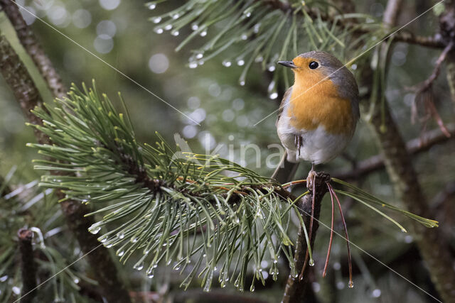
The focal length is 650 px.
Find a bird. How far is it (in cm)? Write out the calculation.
Pixel: (317, 111)
Edge pixels: (307, 184), (328, 53)
Span in the image = sqrt((328 - 307)^2 + (184 - 53)^2) = 133 px
Actual span: about 10.3 cm
Distance from the camera = focal length * actual span / span in the image = 650 * 10.3 / 133 = 50.3 cm
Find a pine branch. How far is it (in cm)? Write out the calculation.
Pixel: (163, 196)
Edge pixels: (33, 125), (293, 266)
Span in the image = sqrt((293 - 33)^2 + (266 - 125)^2) = 296 px
Actual span: about 17.1 cm
Distance from the camera = focal length * actual span / span in the image = 650 * 17.1 / 296 = 37.6 cm
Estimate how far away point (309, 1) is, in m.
0.513
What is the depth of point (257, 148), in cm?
69.1
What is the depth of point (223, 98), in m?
0.740
